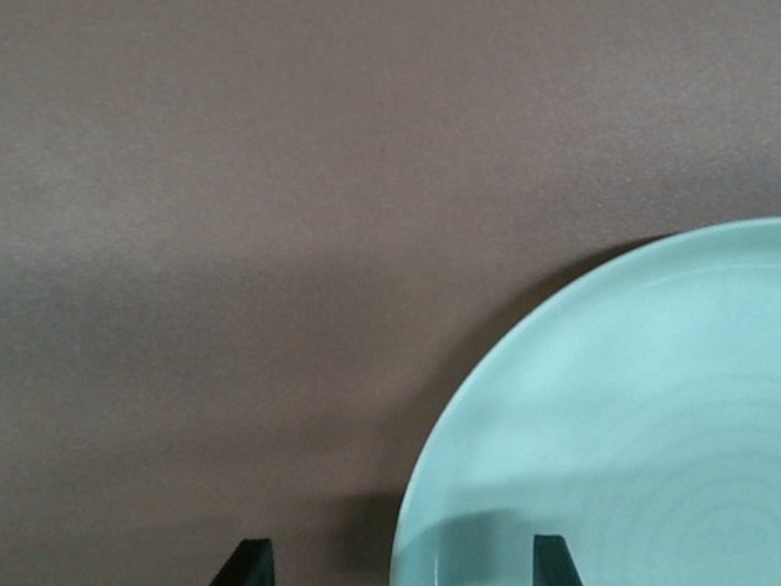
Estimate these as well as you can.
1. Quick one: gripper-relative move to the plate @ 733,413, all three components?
8.6 centimeters right, 3.8 centimeters up and 0.7 centimeters forward to reach the plate @ 733,413.
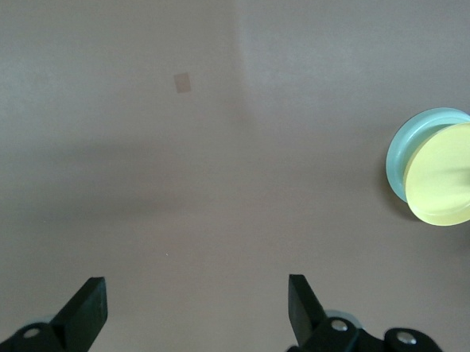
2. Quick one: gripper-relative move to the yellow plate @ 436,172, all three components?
33.6 centimeters right, 2.5 centimeters up and 29.4 centimeters forward to reach the yellow plate @ 436,172.
